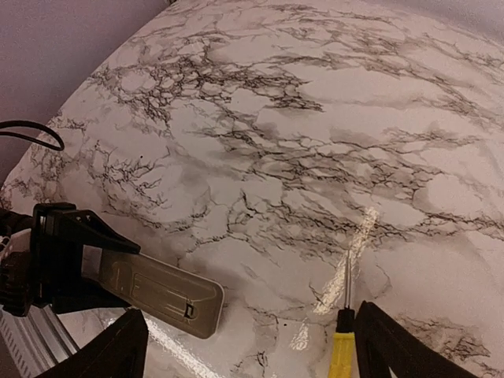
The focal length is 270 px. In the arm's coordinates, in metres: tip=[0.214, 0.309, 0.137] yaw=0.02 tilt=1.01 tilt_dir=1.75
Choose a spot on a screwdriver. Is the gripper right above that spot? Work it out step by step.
Screwdriver: pixel (343, 338)
Where the gripper would land: (287, 326)
Offset right in the image ≈ 0.044 m
Offset up in the image ≈ -0.013 m
Image right, in the arm's axes = (cos(yaw), sin(yaw)) = (cos(0.02), sin(0.02)) = (1.000, 0.020)
Image up, in the arm's axes = (-sin(yaw), cos(yaw)) = (-0.020, 1.000)
Move = offset right · image right + offset up · image up = 0.044 · (1.000, 0.020) + (-0.013) · (-0.020, 1.000) = (0.044, -0.012) m
Goal = tip + move = (0.214, 0.309) + (0.044, -0.012) = (0.258, 0.297) m
Distance to move = √(0.044² + (-0.012)²) = 0.046 m
Lined up (within 0.02 m)? 0.046 ≥ 0.02, so no
